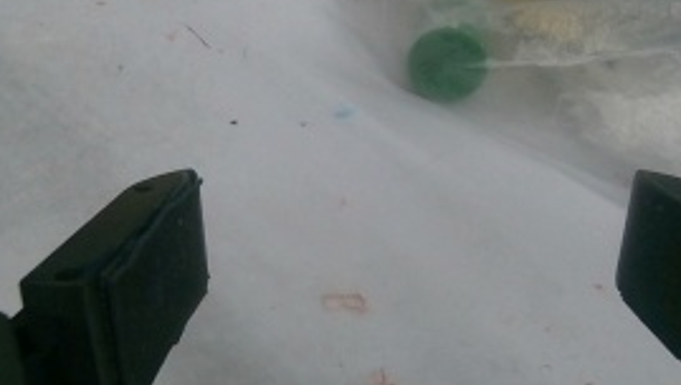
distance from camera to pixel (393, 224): 206 mm.
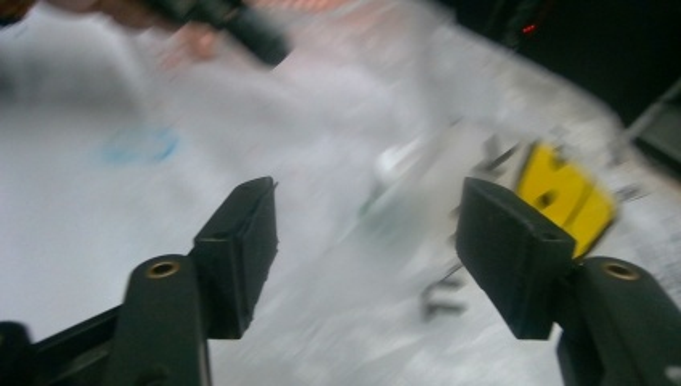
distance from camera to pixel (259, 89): 350 mm.
